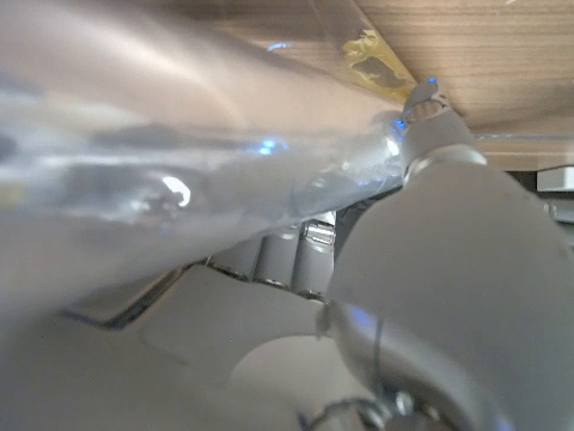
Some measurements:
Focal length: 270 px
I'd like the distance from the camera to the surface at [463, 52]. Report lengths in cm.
About 19.3 cm
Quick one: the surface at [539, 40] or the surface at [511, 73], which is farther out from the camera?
The surface at [511, 73]
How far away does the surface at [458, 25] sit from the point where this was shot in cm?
About 16.8 cm
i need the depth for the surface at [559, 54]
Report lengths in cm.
About 19.7 cm
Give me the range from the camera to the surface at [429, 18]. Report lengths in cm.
About 16.2 cm
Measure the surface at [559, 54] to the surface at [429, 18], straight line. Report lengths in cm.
About 12.2 cm
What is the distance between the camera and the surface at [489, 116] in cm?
About 32.1 cm
